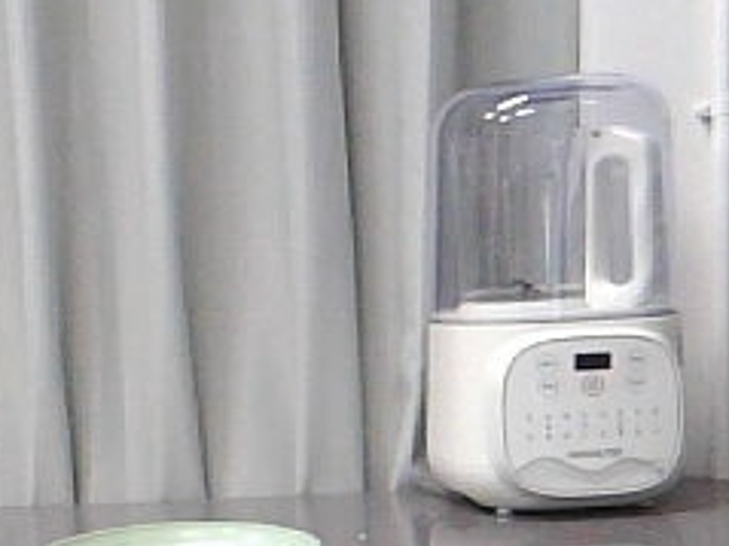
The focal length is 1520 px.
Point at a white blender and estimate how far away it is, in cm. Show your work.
Pixel: (553, 327)
Edges: (553, 80), (553, 507)
Span in pixels = 507 − 80 = 427 px
True span ≈ 35.4 cm
Depth = focal length × true span ÷ span in pixels = 1520 × 35.4 ÷ 427 = 126.0 cm
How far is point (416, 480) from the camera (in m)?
1.456
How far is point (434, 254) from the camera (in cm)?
142.2
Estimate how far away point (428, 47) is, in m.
1.410
